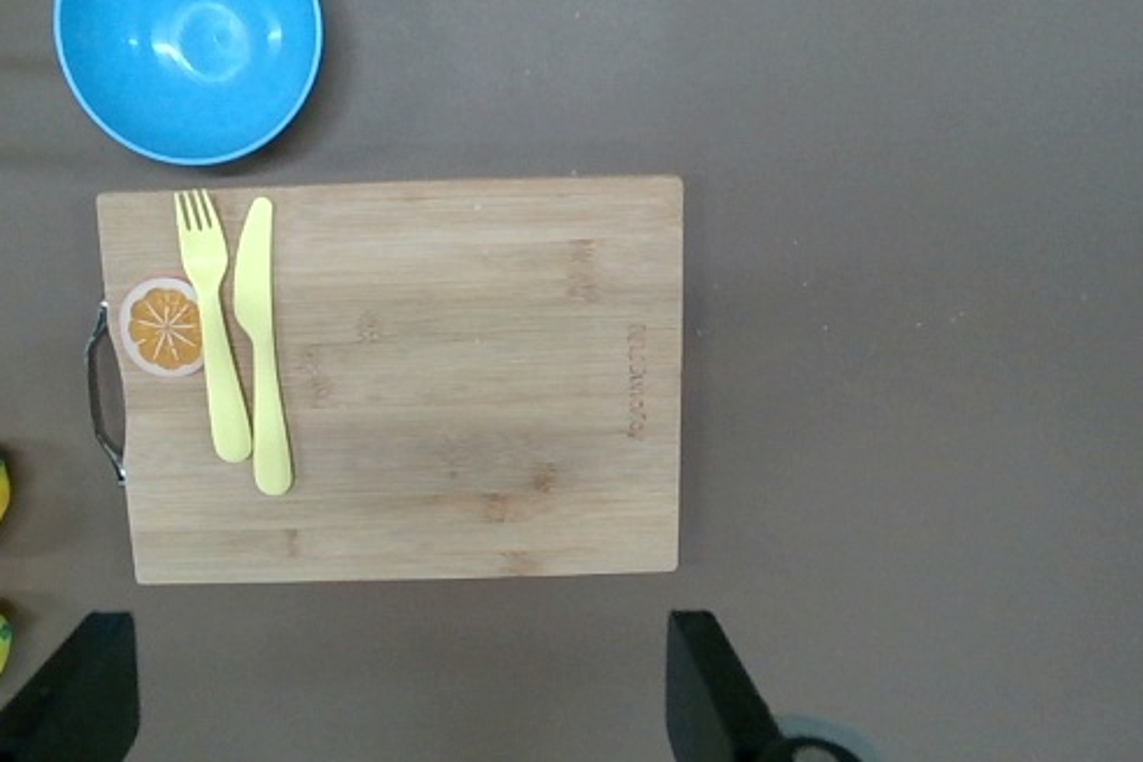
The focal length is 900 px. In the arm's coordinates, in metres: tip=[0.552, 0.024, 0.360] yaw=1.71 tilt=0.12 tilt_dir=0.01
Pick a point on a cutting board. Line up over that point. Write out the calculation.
Cutting board: at (454, 398)
Spot straight below the gripper: (451, 273)
Gap right in the picture: about 0.000 m
Gap up in the picture: about -0.074 m
Picture right, in the arm's axes = (cos(yaw), sin(yaw)) = (cos(1.71), sin(1.71)) = (-0.139, 0.990)
Picture up, in the arm's axes = (-sin(yaw), cos(yaw)) = (-0.990, -0.139)
Move = gap right * picture right + gap up * picture up = 0.000 * (-0.139, 0.990) + (-0.074) * (-0.990, -0.139) = (0.073, 0.010) m
Goal = tip + move = (0.552, 0.024) + (0.073, 0.010) = (0.625, 0.034) m
Distance to move = sqrt(0.073^2 + 0.010^2) = 0.074 m
Lined up before moving (within 0.02 m)? 0.074 >= 0.02, so no
